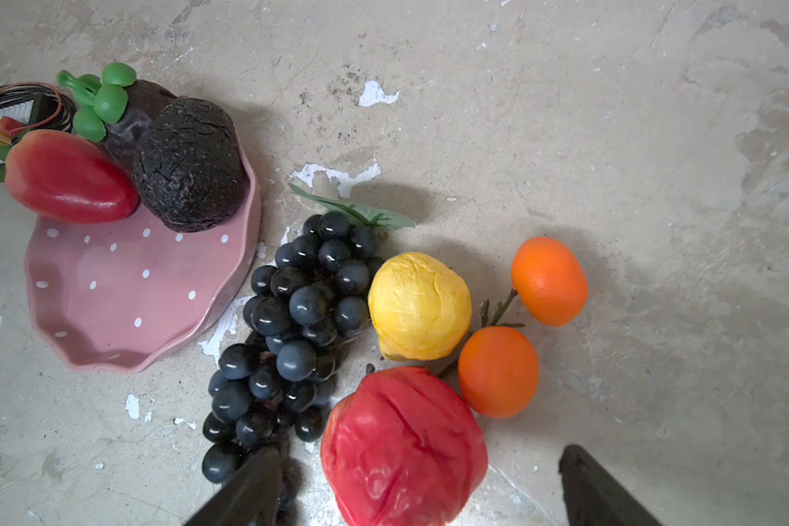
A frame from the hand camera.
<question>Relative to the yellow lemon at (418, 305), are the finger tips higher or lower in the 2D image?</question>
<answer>Lower.</answer>
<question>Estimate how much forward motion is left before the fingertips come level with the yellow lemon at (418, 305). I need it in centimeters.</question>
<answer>About 7.4 cm.</answer>
